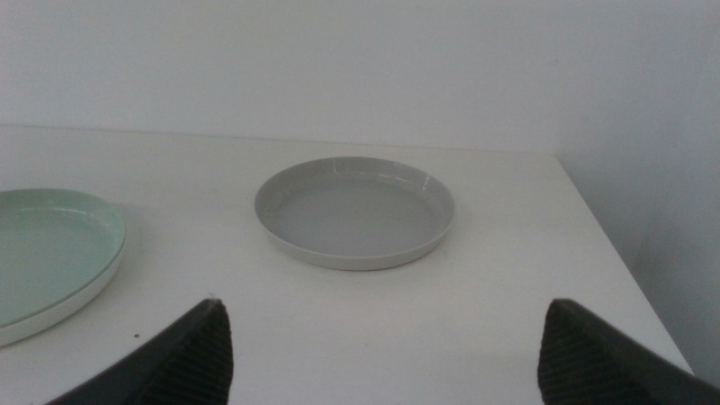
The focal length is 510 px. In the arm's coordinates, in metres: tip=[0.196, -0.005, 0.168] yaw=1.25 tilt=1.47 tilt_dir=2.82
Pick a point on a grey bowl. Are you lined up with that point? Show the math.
Grey bowl: at (356, 214)
Going straight down, the gripper lands: below the image
Error right in the image ≈ -0.005 m
Error up in the image ≈ 0.329 m
Image right, in the arm's axes = (cos(yaw), sin(yaw)) = (cos(1.25), sin(1.25)) = (0.315, 0.949)
Image up, in the arm's axes = (-sin(yaw), cos(yaw)) = (-0.949, 0.315)
Move = error right * image right + error up * image up = -0.005 * (0.315, 0.949) + 0.329 * (-0.949, 0.315) = (-0.314, 0.099) m
New position = tip + move = (0.196, -0.005) + (-0.314, 0.099) = (-0.118, 0.094) m
Distance to move = sqrt((-0.314)^2 + 0.099^2) = 0.329 m
Lined up (within 0.02 m)? 0.329 >= 0.02, so no
